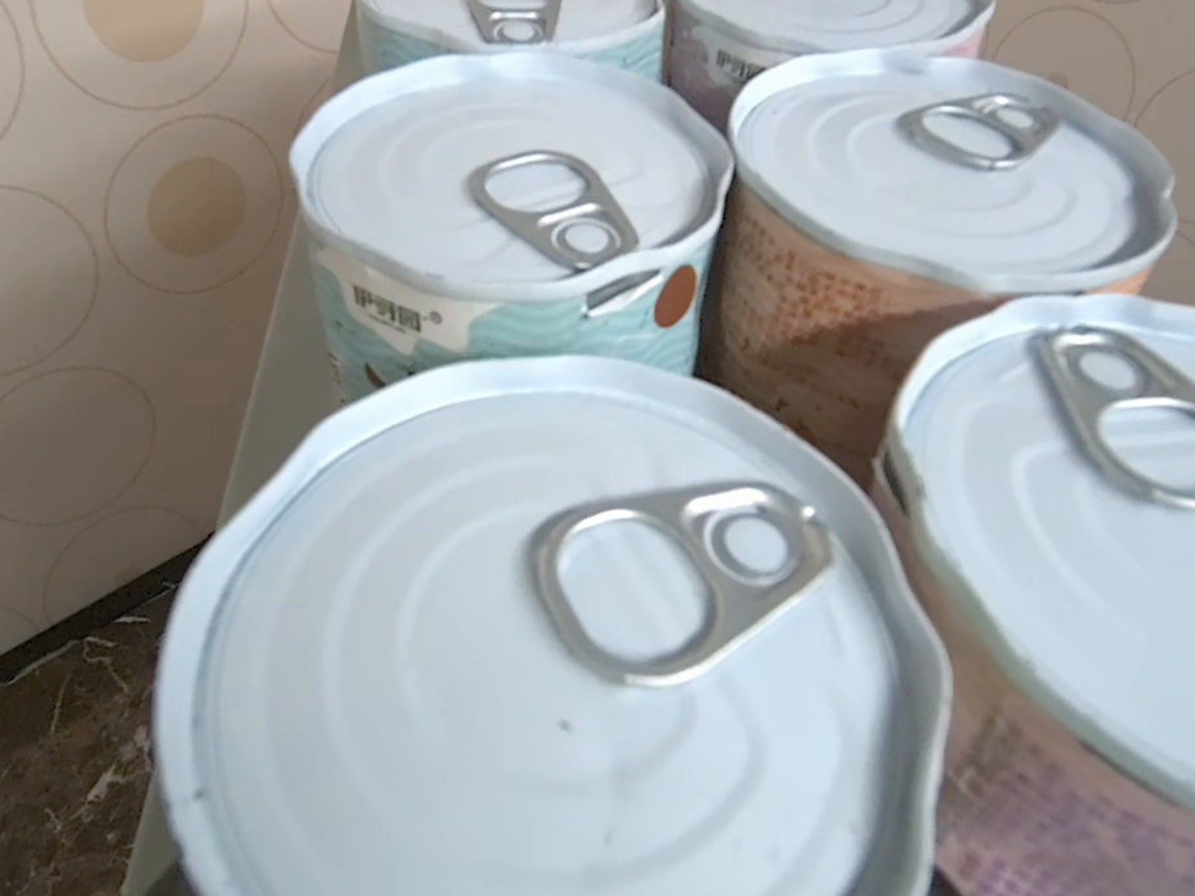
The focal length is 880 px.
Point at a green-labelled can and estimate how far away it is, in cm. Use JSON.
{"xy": [556, 737], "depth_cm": 7.8}
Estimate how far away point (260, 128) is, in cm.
50.9
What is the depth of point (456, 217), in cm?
13.9
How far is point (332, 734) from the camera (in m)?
0.077
